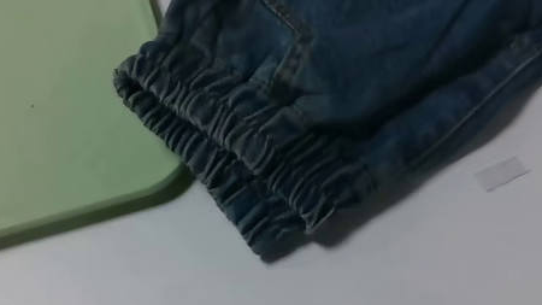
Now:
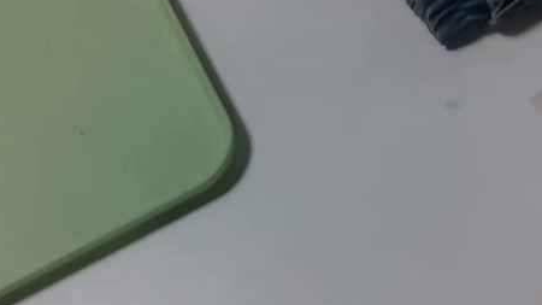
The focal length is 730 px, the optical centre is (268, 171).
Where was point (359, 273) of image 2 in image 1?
[286, 301]
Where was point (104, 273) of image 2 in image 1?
[28, 251]
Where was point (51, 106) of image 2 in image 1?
[6, 72]
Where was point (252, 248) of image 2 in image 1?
[185, 257]
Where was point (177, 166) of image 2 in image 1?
[125, 160]
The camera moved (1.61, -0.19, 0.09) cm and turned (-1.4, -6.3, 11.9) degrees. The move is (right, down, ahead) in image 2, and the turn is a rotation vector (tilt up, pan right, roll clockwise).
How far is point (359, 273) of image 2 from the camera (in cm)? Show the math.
In image 1: (286, 301)
Lens distortion: small
Corrected for the turn = (286, 301) rotated by (1.4, 6.3, -11.9) degrees = (391, 269)
Shift in x = 391 − 359 = 32 px
Pixels from centre = 391 − 268 = 123 px
Depth = (focal length × move right − pixels from centre × move ahead) / shift = (730 × 1.61 − 123 × 0.09) / 32 = (1175.3 − 11.07) / 32 = 1164.23 / 32 = 36.4 cm
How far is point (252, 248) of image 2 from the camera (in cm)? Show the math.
In image 1: (185, 257)
Lens distortion: small
Corrected for the turn = (185, 257) rotated by (1.4, 6.3, -11.9) degrees = (283, 246)
Shift in x = 283 − 252 = 31 px
Pixels from centre = 283 − 268 = 15 px
Depth = (focal length × move right − pixels from centre × move ahead) / shift = (730 × 1.61 − 15 × 0.09) / 31 = (1175.3 − 1.35) / 31 = 1173.95 / 31 = 37.9 cm
